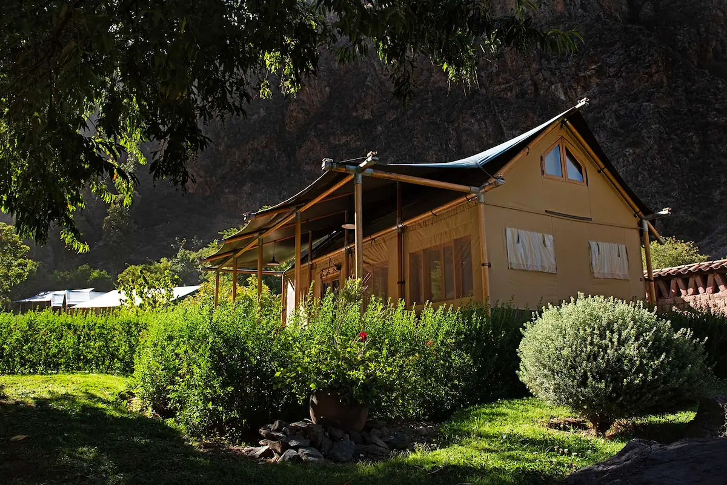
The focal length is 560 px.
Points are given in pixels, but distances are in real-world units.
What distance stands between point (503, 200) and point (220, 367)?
7542 mm

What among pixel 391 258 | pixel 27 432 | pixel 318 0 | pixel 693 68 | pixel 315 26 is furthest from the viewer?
pixel 693 68

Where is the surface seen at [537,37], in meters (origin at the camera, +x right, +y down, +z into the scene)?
(1.72, -2.03, 5.59)

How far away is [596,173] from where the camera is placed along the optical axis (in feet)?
46.2

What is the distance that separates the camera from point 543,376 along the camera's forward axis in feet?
21.2

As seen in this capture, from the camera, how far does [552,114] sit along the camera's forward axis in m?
42.7

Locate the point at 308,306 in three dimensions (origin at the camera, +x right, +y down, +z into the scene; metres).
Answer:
(-0.72, 0.84, 7.34)

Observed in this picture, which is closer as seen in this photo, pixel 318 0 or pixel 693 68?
pixel 318 0

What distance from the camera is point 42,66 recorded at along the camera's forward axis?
5.56 metres

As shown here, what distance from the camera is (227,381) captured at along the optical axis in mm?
6309

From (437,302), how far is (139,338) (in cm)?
638

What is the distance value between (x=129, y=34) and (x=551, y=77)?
4394 cm

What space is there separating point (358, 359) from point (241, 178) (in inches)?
2201

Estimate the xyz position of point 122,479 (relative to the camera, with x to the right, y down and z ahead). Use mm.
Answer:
(-1972, 1940, 4609)

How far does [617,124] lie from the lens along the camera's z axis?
39.3 m

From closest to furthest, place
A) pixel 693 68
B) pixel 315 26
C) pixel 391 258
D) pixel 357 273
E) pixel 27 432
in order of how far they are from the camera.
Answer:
pixel 27 432 → pixel 315 26 → pixel 357 273 → pixel 391 258 → pixel 693 68

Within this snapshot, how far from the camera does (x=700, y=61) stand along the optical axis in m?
42.2

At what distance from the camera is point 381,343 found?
696 cm

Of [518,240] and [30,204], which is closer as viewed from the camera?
[30,204]

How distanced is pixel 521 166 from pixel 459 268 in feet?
8.85

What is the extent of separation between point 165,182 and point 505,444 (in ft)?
229

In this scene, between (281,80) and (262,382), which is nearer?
(262,382)

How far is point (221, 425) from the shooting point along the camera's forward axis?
651 centimetres
